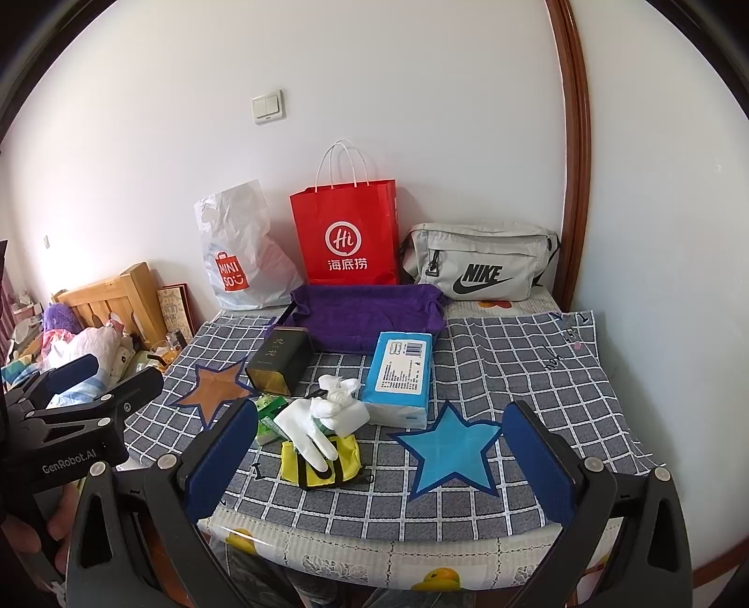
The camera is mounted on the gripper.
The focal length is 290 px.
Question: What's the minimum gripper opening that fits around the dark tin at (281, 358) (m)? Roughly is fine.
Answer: 0.09

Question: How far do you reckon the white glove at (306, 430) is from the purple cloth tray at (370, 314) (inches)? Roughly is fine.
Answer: 14

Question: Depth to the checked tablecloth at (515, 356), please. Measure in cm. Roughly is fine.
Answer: 50

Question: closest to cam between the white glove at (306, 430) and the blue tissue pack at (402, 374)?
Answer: white glove

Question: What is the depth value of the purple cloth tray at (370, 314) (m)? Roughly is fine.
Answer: 0.65

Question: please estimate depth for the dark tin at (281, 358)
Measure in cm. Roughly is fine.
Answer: 46

